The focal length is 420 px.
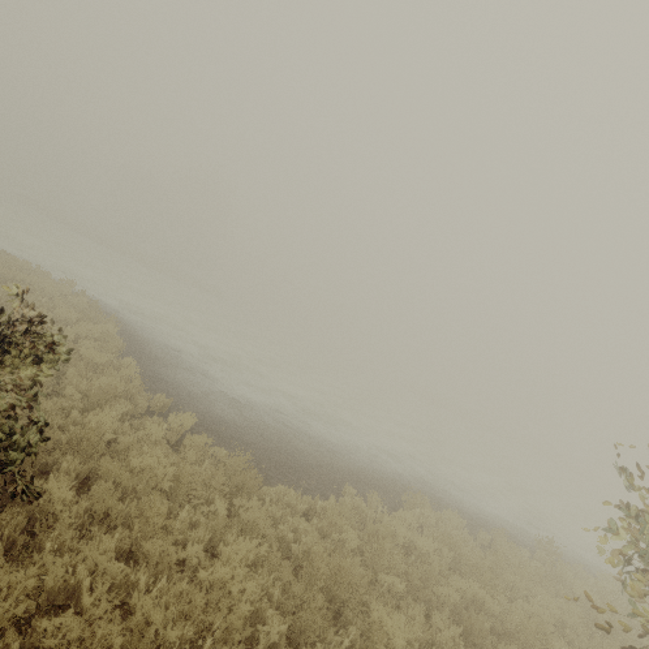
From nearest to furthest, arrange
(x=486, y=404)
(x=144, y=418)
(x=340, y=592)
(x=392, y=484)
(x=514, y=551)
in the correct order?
(x=340, y=592) < (x=144, y=418) < (x=514, y=551) < (x=392, y=484) < (x=486, y=404)

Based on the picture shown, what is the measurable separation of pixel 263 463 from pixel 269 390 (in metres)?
8.12

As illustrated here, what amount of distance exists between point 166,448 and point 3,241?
70.1 feet

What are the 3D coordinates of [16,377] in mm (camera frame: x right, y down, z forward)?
(-3417, 583, 4561)

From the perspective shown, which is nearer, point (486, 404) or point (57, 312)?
point (57, 312)

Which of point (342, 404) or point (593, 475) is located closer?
point (342, 404)

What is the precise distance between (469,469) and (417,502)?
13.9m

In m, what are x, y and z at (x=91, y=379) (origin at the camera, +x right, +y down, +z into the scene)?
(-5.28, 1.25, 9.37)

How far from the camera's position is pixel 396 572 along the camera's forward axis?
7.45 m

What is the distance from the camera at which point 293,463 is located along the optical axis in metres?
11.2

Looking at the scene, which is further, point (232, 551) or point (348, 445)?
point (348, 445)

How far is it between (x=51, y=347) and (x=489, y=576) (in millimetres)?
8411

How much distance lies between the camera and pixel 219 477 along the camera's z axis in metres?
7.21

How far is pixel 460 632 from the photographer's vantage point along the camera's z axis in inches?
271

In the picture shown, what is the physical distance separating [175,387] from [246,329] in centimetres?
2626

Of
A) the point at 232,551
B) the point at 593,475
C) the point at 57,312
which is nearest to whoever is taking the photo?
the point at 232,551

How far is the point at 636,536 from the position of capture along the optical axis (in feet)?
19.2
